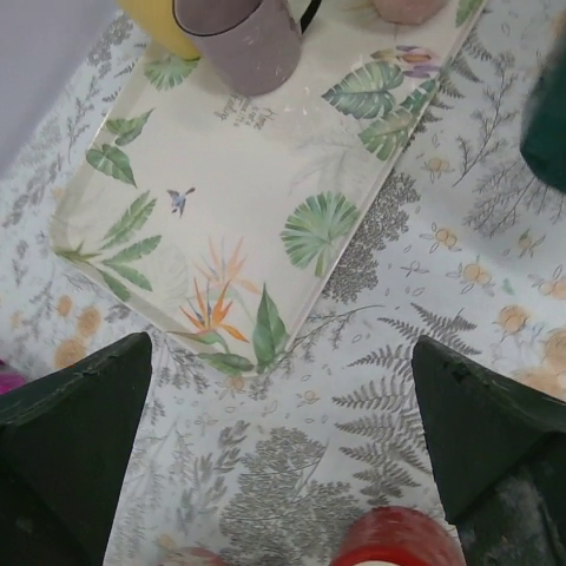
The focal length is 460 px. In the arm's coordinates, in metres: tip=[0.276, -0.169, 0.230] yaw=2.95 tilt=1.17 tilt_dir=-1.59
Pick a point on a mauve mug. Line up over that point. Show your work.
Mauve mug: at (250, 38)
Spot straight below the gripper: (390, 385)
Error right in the picture ≈ -0.081 m
Error up in the picture ≈ 0.265 m
Picture right, in the arm's axes = (cos(yaw), sin(yaw)) = (cos(2.95), sin(2.95)) = (-0.982, 0.190)
Picture up, in the arm's axes = (-sin(yaw), cos(yaw)) = (-0.190, -0.982)
Move = error right · picture right + error up · picture up = -0.081 · (-0.982, 0.190) + 0.265 · (-0.190, -0.982) = (0.029, -0.276) m
New position = tip + move = (0.276, -0.169) + (0.029, -0.276) = (0.305, -0.445) m
Distance to move = √(0.029² + (-0.276)²) = 0.278 m
Already lined up (within 0.02 m)? 0.278 ≥ 0.02, so no
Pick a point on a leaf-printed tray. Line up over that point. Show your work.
Leaf-printed tray: at (214, 206)
Spot straight below the gripper: (390, 385)
Error right in the picture ≈ -0.152 m
Error up in the picture ≈ 0.163 m
Picture right, in the arm's axes = (cos(yaw), sin(yaw)) = (cos(2.95), sin(2.95)) = (-0.982, 0.190)
Picture up, in the arm's axes = (-sin(yaw), cos(yaw)) = (-0.190, -0.982)
Move = error right · picture right + error up · picture up = -0.152 · (-0.982, 0.190) + 0.163 · (-0.190, -0.982) = (0.118, -0.189) m
New position = tip + move = (0.276, -0.169) + (0.118, -0.189) = (0.394, -0.358) m
Distance to move = √(0.118² + (-0.189)²) = 0.223 m
Already lined up (within 0.02 m)? 0.223 ≥ 0.02, so no
